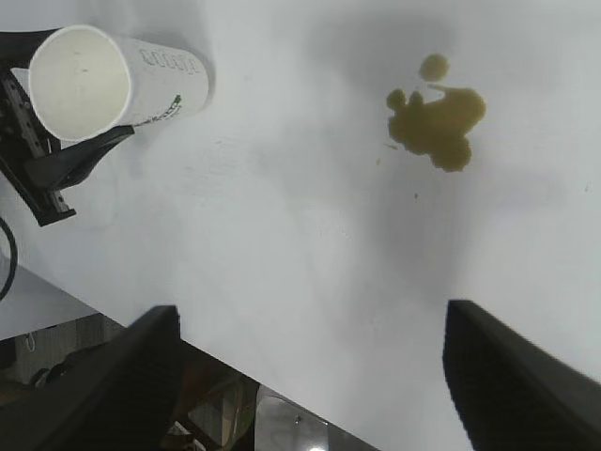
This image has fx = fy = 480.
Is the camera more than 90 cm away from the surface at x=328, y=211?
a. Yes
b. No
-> b
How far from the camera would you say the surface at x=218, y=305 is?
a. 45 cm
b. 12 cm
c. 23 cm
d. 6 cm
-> a
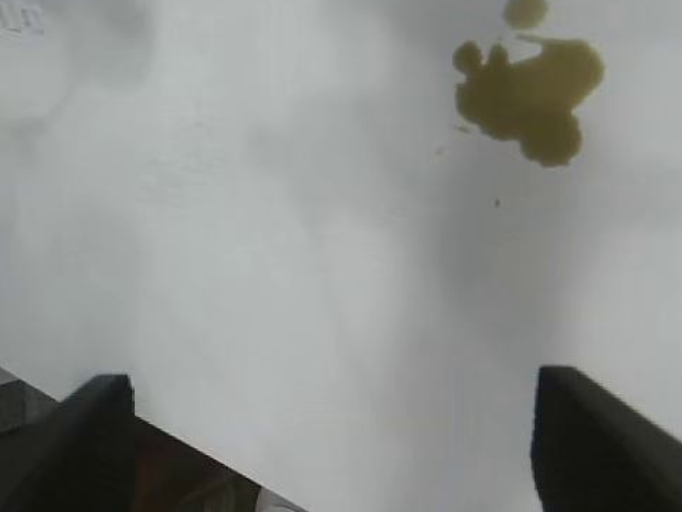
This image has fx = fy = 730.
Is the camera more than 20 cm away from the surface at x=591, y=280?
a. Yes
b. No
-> a
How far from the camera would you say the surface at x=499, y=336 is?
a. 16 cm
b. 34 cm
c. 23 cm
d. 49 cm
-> b
